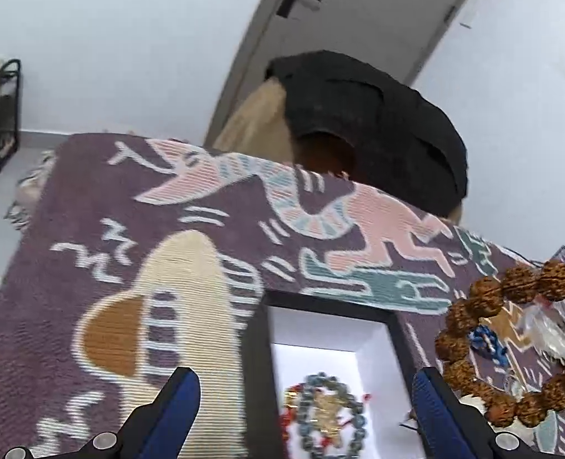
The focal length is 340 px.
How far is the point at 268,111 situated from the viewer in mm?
579

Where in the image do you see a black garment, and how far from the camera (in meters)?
[373, 126], 0.617 meters

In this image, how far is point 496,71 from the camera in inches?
44.59

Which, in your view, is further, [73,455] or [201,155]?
[201,155]

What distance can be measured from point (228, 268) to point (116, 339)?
0.388ft

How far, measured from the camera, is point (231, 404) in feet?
0.648

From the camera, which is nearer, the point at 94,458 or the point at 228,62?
the point at 94,458

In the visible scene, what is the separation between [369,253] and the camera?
0.398m

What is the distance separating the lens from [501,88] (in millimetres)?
1106

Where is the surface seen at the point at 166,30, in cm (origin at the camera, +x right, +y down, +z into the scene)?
(-51.0, -89.0, 126.2)

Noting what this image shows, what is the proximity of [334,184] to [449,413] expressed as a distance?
1.245ft

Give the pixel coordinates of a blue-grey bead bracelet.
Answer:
(328, 421)

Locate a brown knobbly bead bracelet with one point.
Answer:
[513, 338]

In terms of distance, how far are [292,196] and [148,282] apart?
0.715 feet

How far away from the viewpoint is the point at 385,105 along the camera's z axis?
0.627 meters

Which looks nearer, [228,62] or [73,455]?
[73,455]

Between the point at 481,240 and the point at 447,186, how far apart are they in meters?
0.138

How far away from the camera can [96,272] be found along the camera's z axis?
231mm

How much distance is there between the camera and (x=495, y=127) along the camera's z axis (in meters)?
1.127

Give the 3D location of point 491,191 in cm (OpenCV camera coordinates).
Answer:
(77.9, -16.9, 111.4)
